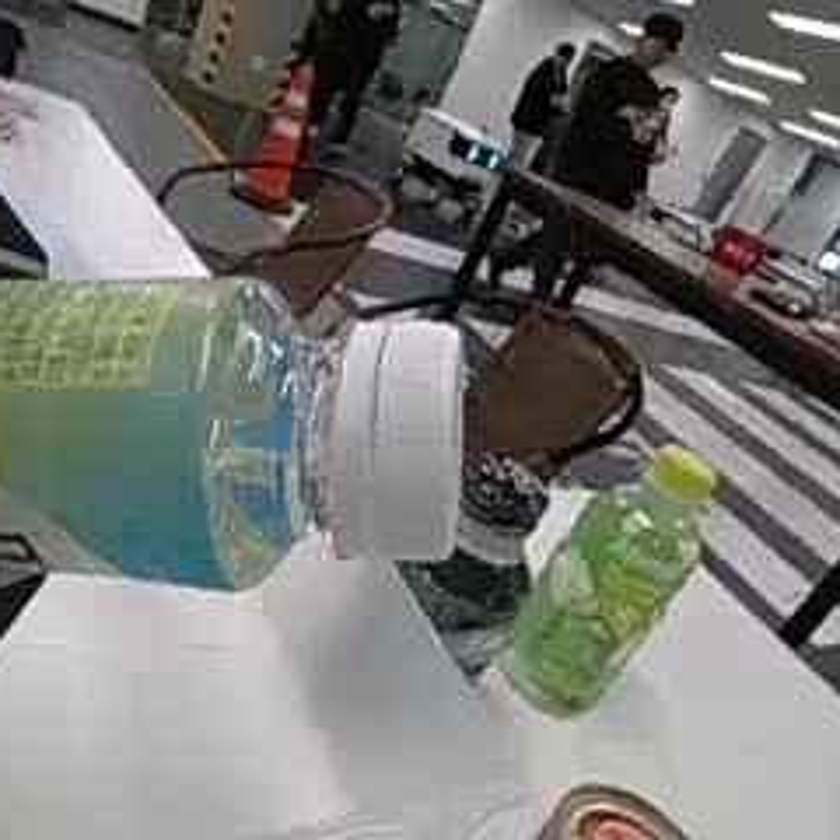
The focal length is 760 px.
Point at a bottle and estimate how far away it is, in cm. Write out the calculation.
Pixel: (624, 558)
Endpoints: (564, 544), (662, 612)
Span in pixels = sqrt((662 - 564)^2 + (612 - 544)^2) = 119 px
Actual span: about 5.7 cm
Depth = focal length * actual span / span in pixels = 760 * 5.7 / 119 = 36.4 cm
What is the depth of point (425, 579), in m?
0.315
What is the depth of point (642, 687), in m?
0.458
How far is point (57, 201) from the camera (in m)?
1.089
